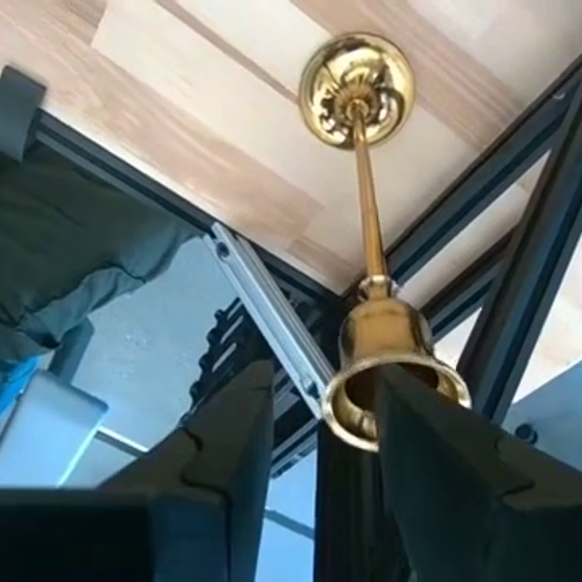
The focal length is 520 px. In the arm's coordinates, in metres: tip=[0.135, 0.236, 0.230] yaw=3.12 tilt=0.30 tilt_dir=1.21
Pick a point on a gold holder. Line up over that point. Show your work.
Gold holder: pixel (359, 78)
Going straight down, the gripper lands at: (337, 82)
Error right in the picture ~ 0.013 m
Error up in the picture ~ 0.002 m
Picture right, in the arm's axes = (cos(yaw), sin(yaw)) = (cos(3.12), sin(3.12)) = (-1.000, 0.022)
Picture up, in the arm's axes = (-sin(yaw), cos(yaw)) = (-0.022, -1.000)
Move = error right * picture right + error up * picture up = 0.013 * (-1.000, 0.022) + 0.002 * (-0.022, -1.000) = (-0.013, -0.002) m
Goal = tip + move = (0.135, 0.236) + (-0.013, -0.002) = (0.122, 0.234) m
Distance to move = sqrt((-0.013)**2 + (-0.002)**2) = 0.013 m
Lined up before moving (within 0.02 m)? 0.013 < 0.02, so yes
